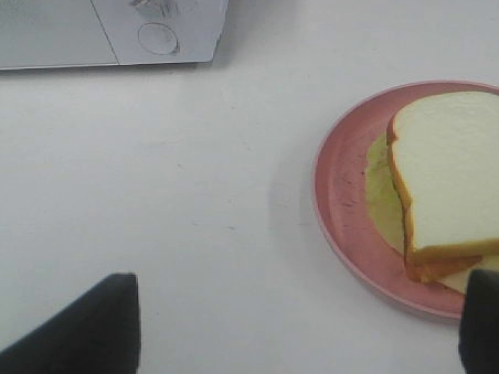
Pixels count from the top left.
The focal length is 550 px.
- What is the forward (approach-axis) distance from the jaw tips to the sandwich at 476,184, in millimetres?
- approximately 237 mm
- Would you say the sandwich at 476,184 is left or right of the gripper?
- right
